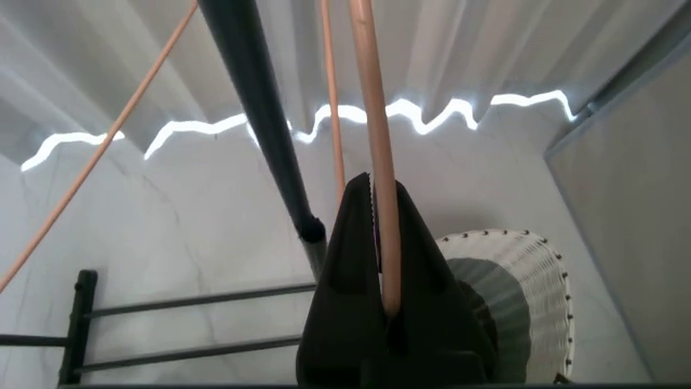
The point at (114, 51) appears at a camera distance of 92.6 cm.
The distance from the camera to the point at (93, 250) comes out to 108.9 cm.
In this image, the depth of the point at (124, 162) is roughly 120.6 cm.
